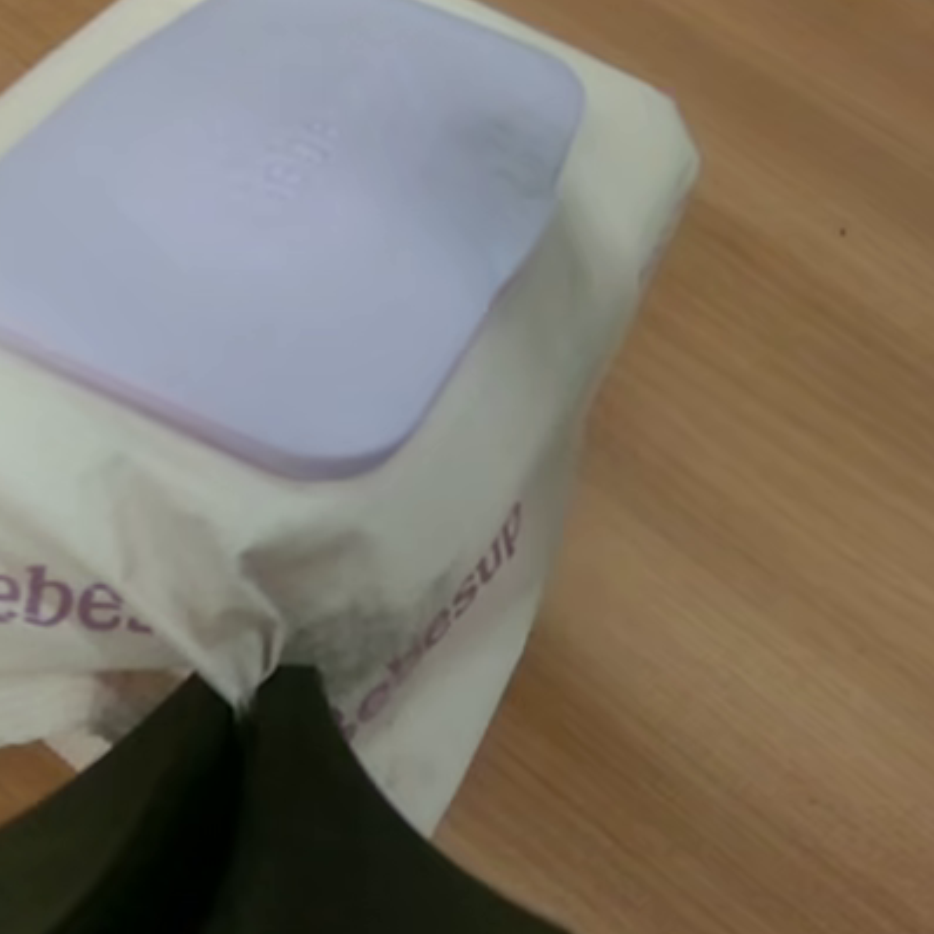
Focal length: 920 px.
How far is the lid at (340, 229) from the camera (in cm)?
13.8
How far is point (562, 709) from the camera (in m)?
0.191
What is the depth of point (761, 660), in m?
0.209
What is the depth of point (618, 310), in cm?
16.5
